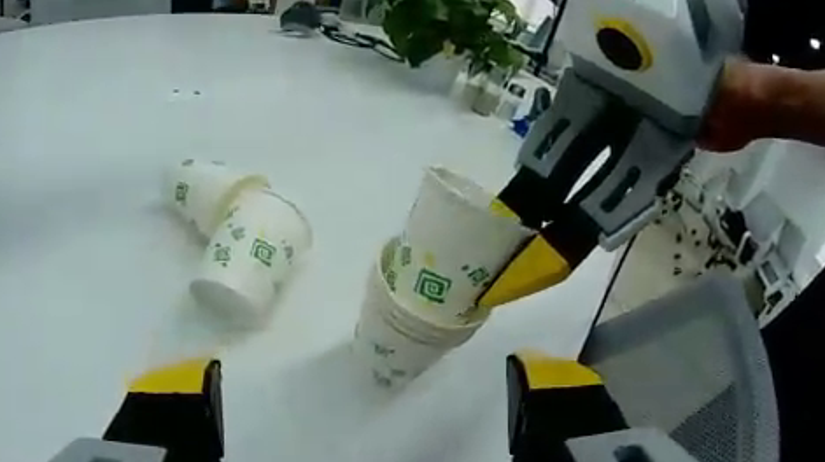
- Would you mind estimating how wide the paper cup located at column 459, row 242 is? (in mm)
- 53 mm
- What depth does the camera see the potted plant at? (in mm)
- 718 mm
- How far is the potted plant located at column 435, row 18 located from the paper cup located at column 459, row 242? (in mm)
- 682 mm
- Depth estimate for the paper cup located at column 459, row 242, please. (in mm)
- 169 mm
- Along whichever side is longest, how long is the paper cup located at column 459, row 242? (in mm)
- 76 mm
